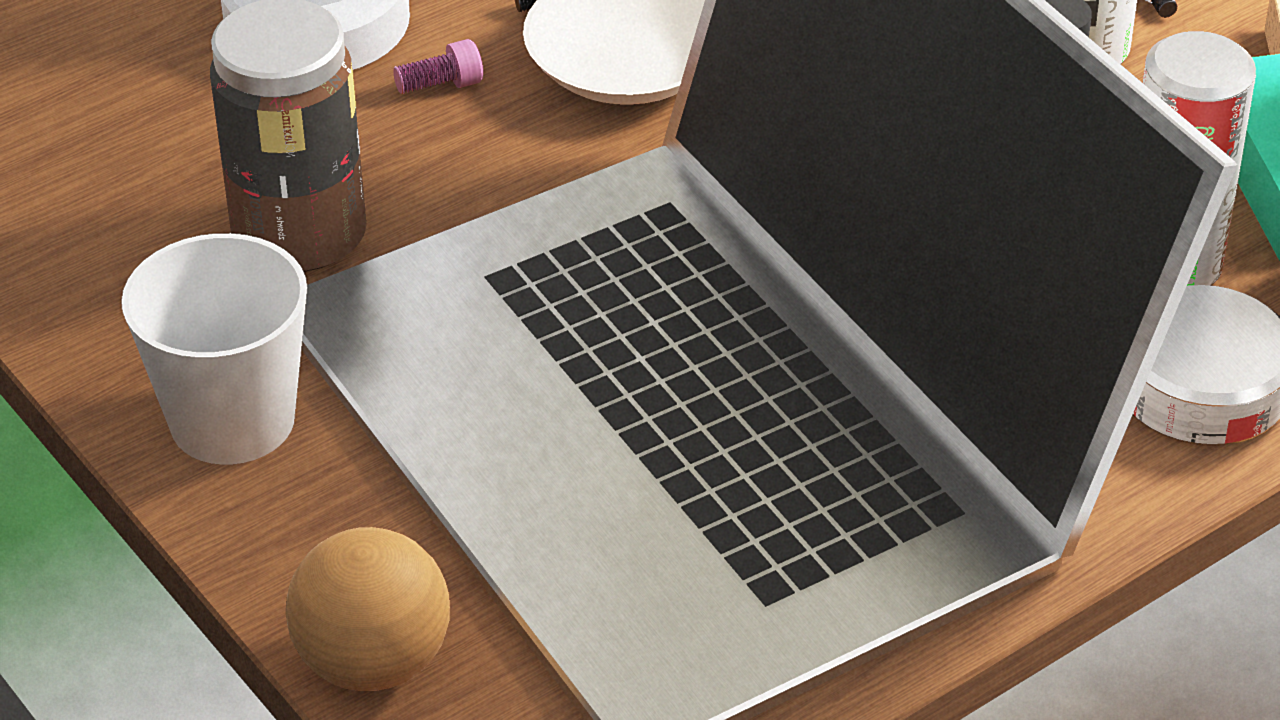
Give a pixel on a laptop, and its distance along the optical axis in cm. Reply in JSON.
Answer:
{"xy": [789, 349], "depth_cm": 148.1}

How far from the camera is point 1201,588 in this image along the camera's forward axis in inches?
91.82

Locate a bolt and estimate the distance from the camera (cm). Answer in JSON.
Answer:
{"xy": [442, 69], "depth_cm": 164.0}

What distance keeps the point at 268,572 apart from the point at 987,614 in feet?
1.09

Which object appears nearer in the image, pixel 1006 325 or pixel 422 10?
pixel 1006 325

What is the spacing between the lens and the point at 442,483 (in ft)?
4.65

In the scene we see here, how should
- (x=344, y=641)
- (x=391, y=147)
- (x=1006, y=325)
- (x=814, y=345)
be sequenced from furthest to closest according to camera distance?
(x=391, y=147) > (x=814, y=345) > (x=1006, y=325) > (x=344, y=641)

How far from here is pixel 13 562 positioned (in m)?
2.36

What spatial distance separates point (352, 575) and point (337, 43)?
30.6 centimetres

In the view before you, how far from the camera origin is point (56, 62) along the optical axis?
65.94 inches

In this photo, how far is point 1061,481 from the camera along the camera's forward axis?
137.3cm

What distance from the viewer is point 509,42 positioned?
168.5cm

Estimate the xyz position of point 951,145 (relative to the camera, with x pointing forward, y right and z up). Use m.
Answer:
(1.406, 0.146, 0.101)

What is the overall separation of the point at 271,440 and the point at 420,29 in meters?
0.34

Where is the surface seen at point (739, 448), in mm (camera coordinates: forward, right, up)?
(1431, 48, -42)

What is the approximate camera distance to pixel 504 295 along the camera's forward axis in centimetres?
151.3

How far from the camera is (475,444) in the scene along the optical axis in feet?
4.71

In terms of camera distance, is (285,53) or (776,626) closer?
(776,626)

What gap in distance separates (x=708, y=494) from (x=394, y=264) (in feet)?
0.75
